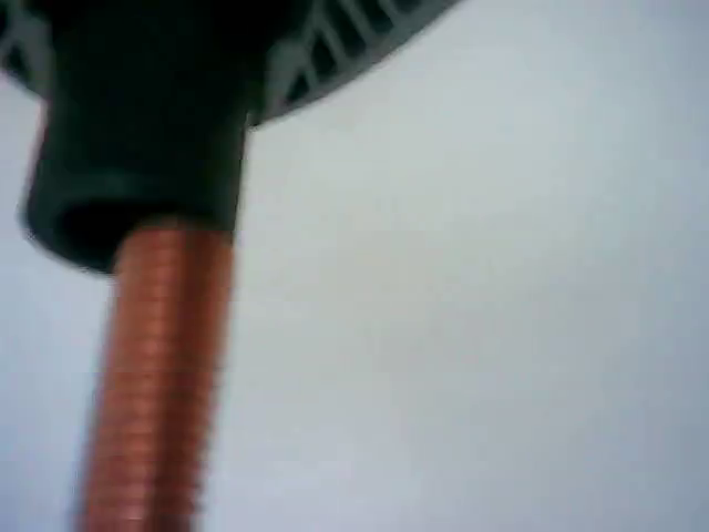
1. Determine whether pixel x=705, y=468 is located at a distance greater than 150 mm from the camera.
yes
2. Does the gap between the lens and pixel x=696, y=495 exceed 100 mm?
yes
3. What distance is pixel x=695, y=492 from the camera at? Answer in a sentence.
The camera is 205 mm from pixel x=695, y=492.
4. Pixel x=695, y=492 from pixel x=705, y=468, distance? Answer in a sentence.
I get 13 mm.
